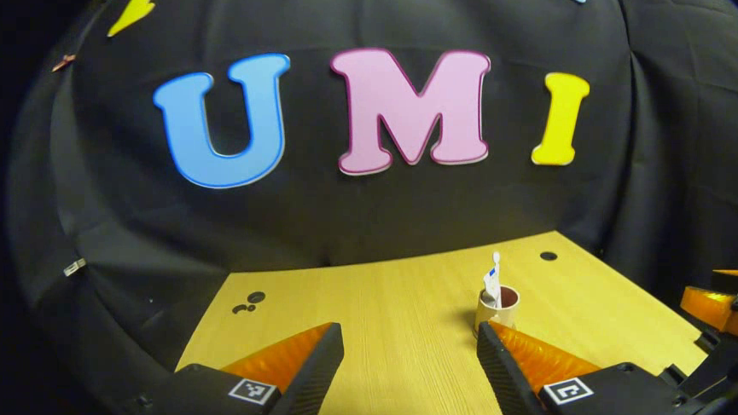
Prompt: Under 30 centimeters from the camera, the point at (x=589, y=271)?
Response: Nope

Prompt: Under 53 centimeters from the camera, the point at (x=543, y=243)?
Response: Nope

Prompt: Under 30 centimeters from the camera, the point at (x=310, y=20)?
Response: Nope

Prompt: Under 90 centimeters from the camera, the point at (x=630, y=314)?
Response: Yep

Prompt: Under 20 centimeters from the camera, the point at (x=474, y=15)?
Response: Nope

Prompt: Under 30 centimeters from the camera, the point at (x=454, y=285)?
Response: Nope

